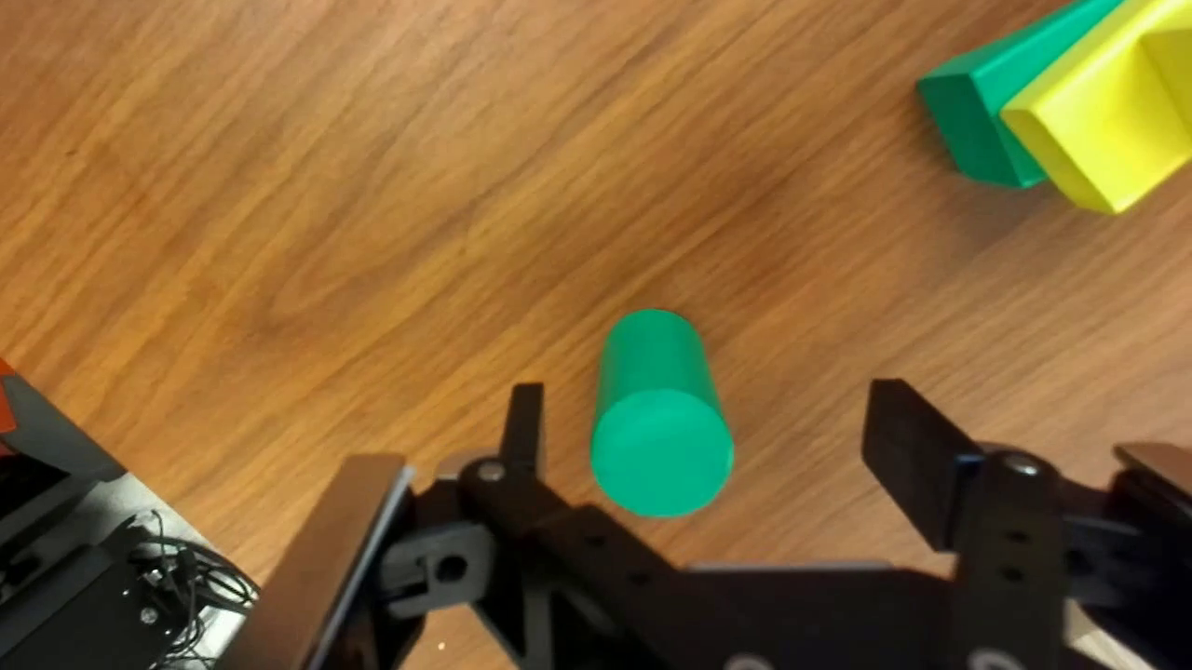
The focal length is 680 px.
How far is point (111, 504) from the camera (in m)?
0.994
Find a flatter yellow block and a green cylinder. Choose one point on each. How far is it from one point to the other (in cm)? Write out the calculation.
Flatter yellow block: at (1099, 117), depth ≈ 13.2 cm
Green cylinder: at (659, 431), depth ≈ 14.0 cm
Offset in the image plane ≈ 10.5 cm
Depth offset = 14.0 - 13.2 = 0.8 cm
Straight-line distance = √(offset in the image plane² + depth offset²) = √(10.5² + 0.8²) = 10.5 cm
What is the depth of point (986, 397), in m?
0.194
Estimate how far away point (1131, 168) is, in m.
0.135
